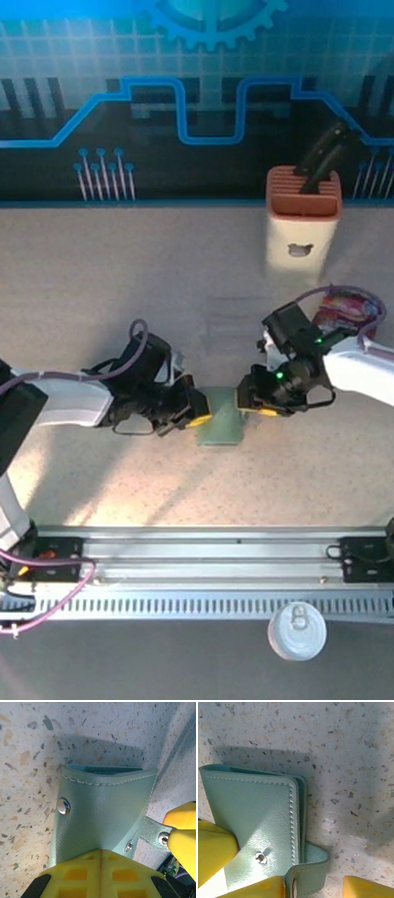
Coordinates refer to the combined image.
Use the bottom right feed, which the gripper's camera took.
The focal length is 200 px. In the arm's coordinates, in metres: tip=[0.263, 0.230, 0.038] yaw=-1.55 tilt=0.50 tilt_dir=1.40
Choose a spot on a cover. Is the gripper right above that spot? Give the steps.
Cover: pixel (252, 816)
Going straight down, the gripper lands at: (326, 868)
Error right in the picture ≈ -0.047 m
Error up in the picture ≈ 0.022 m
Picture right, in the arm's axes = (cos(yaw), sin(yaw)) = (cos(-1.55), sin(-1.55)) = (0.021, -1.000)
Picture up, in the arm's axes = (-sin(yaw), cos(yaw)) = (1.000, 0.021)
Move = error right × picture right + error up × picture up = -0.047 × (0.021, -1.000) + 0.022 × (1.000, 0.021) = (0.021, 0.047) m
Target = tip + move = (0.263, 0.230) + (0.021, 0.047) = (0.284, 0.277) m
Length of the move = √(0.021² + 0.047²) = 0.051 m
Lined up (within 0.02 m)? 0.051 ≥ 0.02, so no
